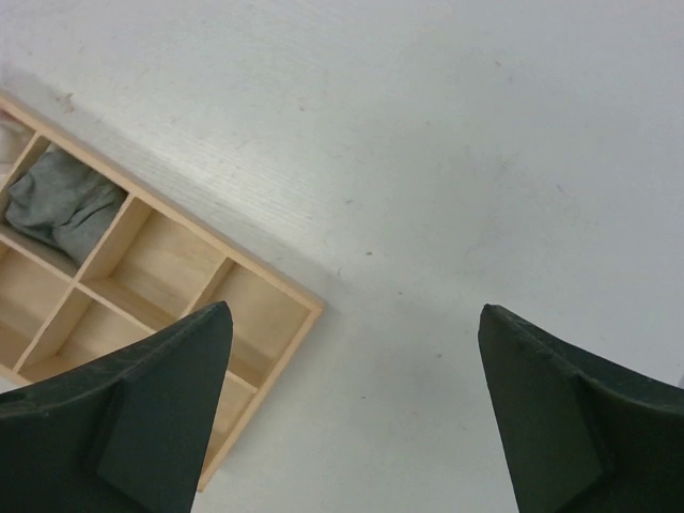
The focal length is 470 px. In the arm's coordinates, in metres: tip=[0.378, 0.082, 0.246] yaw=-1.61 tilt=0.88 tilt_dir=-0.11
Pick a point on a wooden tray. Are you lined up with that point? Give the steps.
Wooden tray: pixel (31, 312)
Where the gripper would land if lowered vertically: (333, 279)
Offset right in the picture ~ -0.240 m
Offset up in the picture ~ -0.026 m
Picture right, in the arm's axes = (cos(yaw), sin(yaw)) = (cos(-1.61), sin(-1.61)) = (-0.039, -0.999)
Picture up, in the arm's axes = (-sin(yaw), cos(yaw)) = (0.999, -0.039)
Move = offset right * picture right + offset up * picture up = -0.240 * (-0.039, -0.999) + (-0.026) * (0.999, -0.039) = (-0.017, 0.241) m
Goal = tip + move = (0.378, 0.082) + (-0.017, 0.241) = (0.361, 0.323) m
Distance to move = sqrt((-0.017)**2 + 0.241**2) = 0.242 m
Lined up (within 0.02 m)? 0.242 >= 0.02, so no
